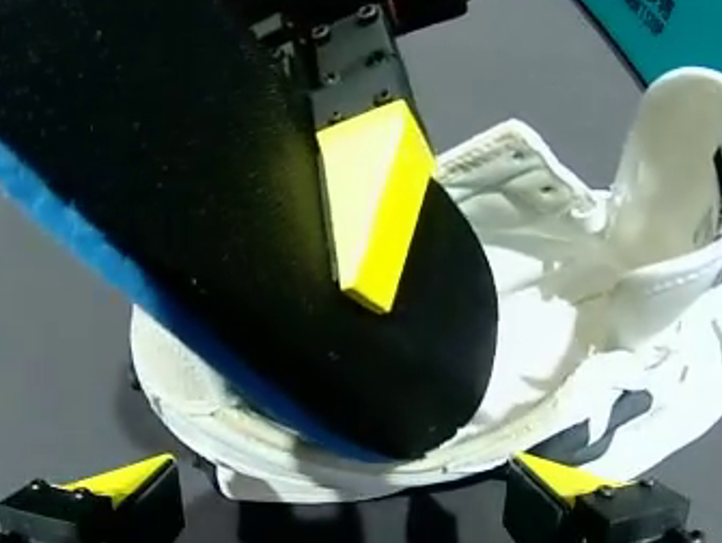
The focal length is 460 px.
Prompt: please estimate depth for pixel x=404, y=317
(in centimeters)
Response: 10.5 cm

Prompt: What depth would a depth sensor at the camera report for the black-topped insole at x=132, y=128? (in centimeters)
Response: 4.9 cm

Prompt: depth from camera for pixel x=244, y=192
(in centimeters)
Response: 6.8 cm

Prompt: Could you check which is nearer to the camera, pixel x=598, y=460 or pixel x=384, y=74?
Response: pixel x=384, y=74

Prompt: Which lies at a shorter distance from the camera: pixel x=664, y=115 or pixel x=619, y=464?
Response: pixel x=664, y=115

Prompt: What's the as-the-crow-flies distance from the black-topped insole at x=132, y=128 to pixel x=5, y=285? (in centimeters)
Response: 26.0 cm

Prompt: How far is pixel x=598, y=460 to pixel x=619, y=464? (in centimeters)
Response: 1.5 cm

